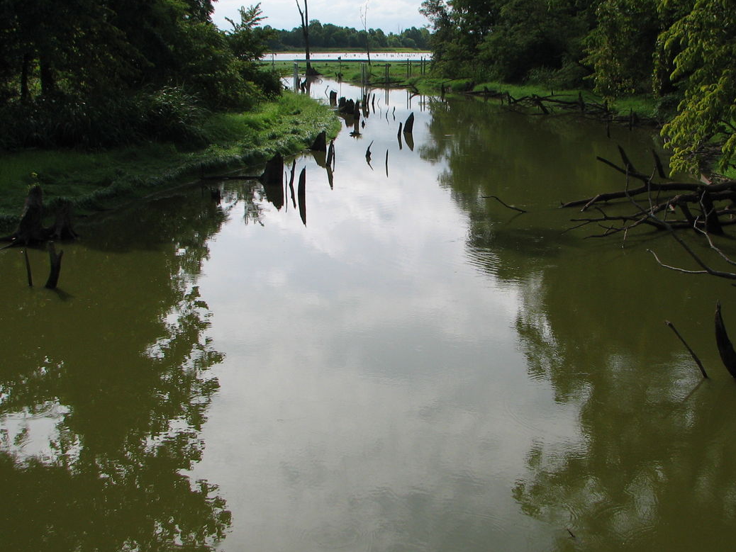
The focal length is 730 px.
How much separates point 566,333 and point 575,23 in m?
32.0

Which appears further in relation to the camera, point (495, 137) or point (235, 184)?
point (495, 137)

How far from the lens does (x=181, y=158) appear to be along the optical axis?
17635 mm

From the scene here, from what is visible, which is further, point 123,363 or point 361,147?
point 361,147

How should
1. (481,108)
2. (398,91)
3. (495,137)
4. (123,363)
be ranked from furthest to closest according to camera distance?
1. (398,91)
2. (481,108)
3. (495,137)
4. (123,363)

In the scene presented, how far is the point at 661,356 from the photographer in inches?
281

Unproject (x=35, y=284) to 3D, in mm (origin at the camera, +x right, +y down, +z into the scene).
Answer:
(-4284, 103, 9696)

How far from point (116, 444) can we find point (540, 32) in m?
37.3

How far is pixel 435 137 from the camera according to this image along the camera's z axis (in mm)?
25927

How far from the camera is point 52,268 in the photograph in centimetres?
915

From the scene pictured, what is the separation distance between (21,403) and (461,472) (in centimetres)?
400

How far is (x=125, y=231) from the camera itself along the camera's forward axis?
12.7 m

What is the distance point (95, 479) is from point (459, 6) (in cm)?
4864

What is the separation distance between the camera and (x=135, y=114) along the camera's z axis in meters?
17.6

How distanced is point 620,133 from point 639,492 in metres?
21.4

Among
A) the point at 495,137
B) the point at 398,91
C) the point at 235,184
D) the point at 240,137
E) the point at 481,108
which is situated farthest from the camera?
the point at 398,91

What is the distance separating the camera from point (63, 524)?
16.2ft

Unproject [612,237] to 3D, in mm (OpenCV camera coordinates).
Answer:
(3884, -619, 11431)

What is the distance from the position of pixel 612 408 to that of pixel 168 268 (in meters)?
6.86

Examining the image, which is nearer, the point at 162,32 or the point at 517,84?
the point at 162,32

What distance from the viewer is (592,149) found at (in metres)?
21.1

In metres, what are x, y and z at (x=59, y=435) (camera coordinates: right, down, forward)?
(-2.49, 1.29, 6.12)

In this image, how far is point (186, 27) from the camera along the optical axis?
23477mm
